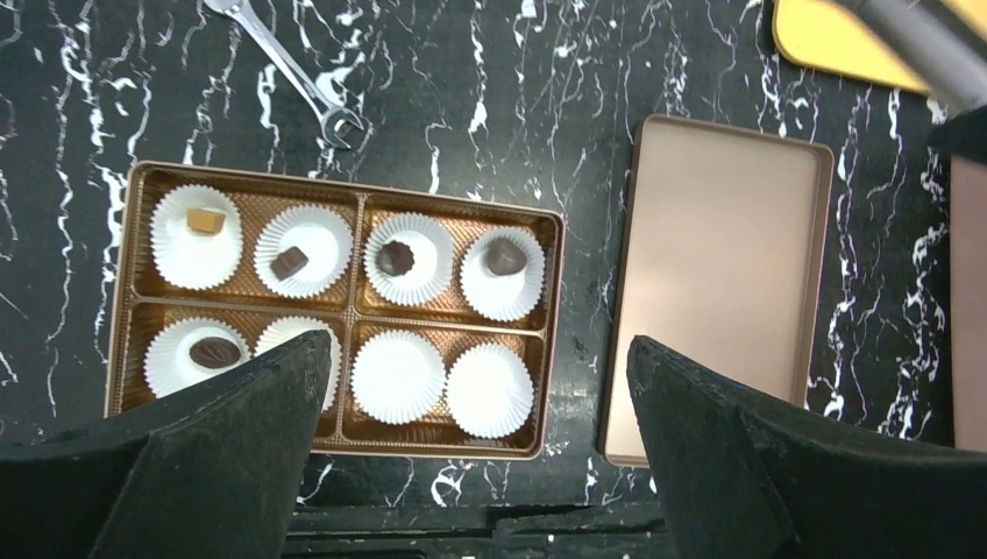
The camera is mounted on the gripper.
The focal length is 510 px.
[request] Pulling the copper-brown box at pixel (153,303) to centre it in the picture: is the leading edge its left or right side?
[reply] right
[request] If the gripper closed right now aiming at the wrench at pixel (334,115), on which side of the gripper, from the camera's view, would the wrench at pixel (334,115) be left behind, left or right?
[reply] left
